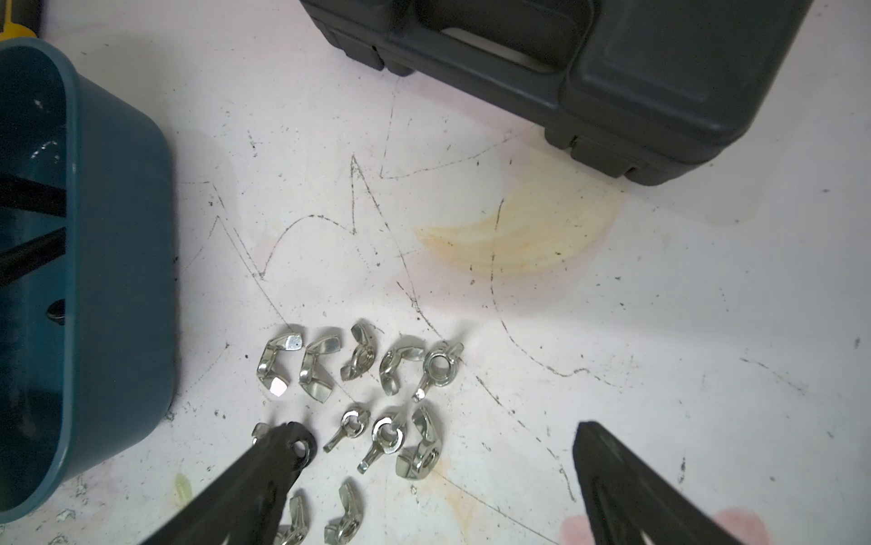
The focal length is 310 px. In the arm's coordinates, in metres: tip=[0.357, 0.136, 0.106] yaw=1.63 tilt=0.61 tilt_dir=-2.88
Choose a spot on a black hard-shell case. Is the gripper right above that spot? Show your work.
Black hard-shell case: pixel (660, 71)
Going straight down, the gripper lands at: (453, 380)
Gap right in the picture ~ 0.085 m
Gap up in the picture ~ 0.122 m
Picture right, in the arm's axes = (cos(yaw), sin(yaw)) = (cos(1.63), sin(1.63)) = (-0.059, 0.998)
Picture up, in the arm's axes = (-sin(yaw), cos(yaw)) = (-0.998, -0.059)
Move = gap right * picture right + gap up * picture up = 0.085 * (-0.059, 0.998) + 0.122 * (-0.998, -0.059) = (-0.127, 0.078) m
Target = tip + move = (0.357, 0.136) + (-0.127, 0.078) = (0.230, 0.214) m
Distance to move = sqrt((-0.127)**2 + 0.078**2) = 0.149 m
Lined up (within 0.02 m)? 0.149 >= 0.02, so no
